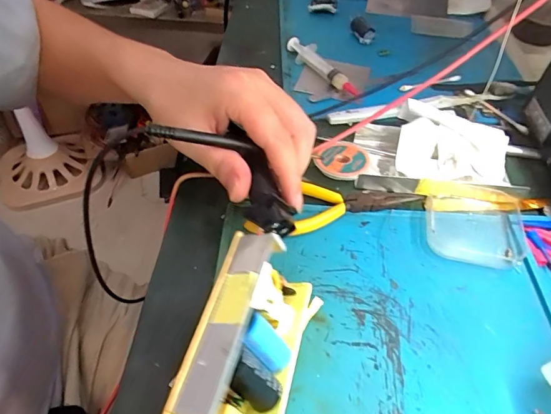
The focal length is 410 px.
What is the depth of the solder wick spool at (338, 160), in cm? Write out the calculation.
Edges: (313, 160), (370, 160)
Actual span ≈ 4.5 cm
Span in pixels = 370 - 313 = 57 px
Depth = focal length · actual span / span in pixels = 410 · 4.5 / 57 = 32.4 cm
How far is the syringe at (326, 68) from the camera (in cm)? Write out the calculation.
Edges: (287, 41), (358, 94)
Actual span ≈ 9.0 cm
Span in pixels = √((358 - 287)² + (94 - 41)²) = 89 px
Depth = focal length · actual span / span in pixels = 410 · 9.0 / 89 = 41.5 cm
